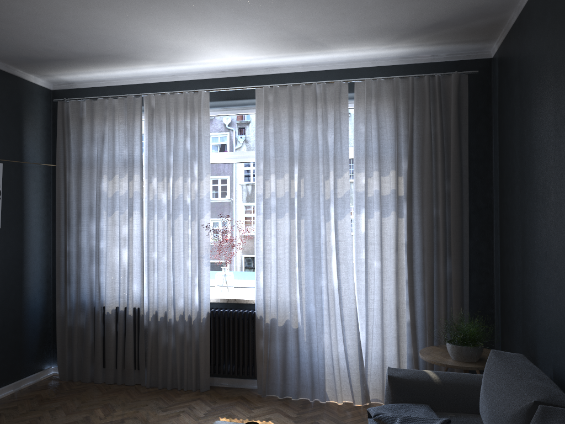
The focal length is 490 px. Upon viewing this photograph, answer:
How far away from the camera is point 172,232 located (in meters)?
4.56

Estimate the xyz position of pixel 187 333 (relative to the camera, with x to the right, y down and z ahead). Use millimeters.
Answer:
(-879, 1047, 4521)

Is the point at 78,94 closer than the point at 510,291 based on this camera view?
No

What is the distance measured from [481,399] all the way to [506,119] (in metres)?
2.14

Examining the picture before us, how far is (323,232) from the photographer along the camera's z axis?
4.28m

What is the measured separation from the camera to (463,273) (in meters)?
4.04

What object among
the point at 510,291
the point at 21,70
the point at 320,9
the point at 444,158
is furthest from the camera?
the point at 21,70

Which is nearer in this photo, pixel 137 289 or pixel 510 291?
pixel 510 291

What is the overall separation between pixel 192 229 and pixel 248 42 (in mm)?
1710

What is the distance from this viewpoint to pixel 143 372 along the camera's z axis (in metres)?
4.64

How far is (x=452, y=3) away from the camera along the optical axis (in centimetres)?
327

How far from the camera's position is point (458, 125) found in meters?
4.03

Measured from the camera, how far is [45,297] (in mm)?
4981

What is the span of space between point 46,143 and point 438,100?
12.6 ft

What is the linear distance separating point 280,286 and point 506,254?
73.2 inches

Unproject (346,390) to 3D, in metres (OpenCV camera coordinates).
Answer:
(0.55, 1.47, 4.22)

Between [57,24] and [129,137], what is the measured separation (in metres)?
1.29

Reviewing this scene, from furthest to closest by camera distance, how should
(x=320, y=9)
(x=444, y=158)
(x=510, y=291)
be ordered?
(x=444, y=158) > (x=510, y=291) > (x=320, y=9)

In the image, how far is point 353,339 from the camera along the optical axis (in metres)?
4.17

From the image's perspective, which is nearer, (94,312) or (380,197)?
(380,197)

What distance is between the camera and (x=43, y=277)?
4961 mm

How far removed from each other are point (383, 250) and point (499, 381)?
5.82 ft

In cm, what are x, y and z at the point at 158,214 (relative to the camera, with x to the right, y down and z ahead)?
(-116, -5, 459)
